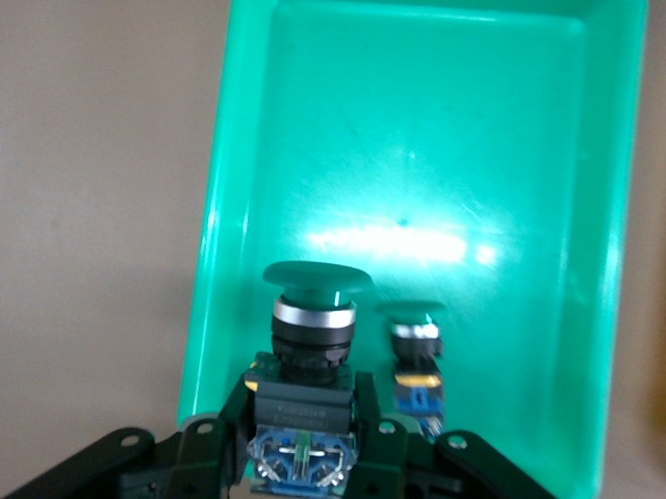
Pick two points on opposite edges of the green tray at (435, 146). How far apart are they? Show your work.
Real size ≈ 25.2 cm
Edge pixels: (205, 211), (621, 250)
Size in the image = √((621 − 205)² + (250 − 211)²) = 418 px
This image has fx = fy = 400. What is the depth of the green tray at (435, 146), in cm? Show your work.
Depth = focal length × real size / size in the image = 400 × 25.2 / 418 = 24.1 cm
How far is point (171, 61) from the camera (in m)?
0.283
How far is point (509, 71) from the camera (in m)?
0.265
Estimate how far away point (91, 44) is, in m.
0.288
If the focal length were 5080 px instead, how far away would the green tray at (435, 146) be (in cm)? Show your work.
Depth = focal length × real size / size in the image = 5080 × 25.2 / 418 = 306.3 cm
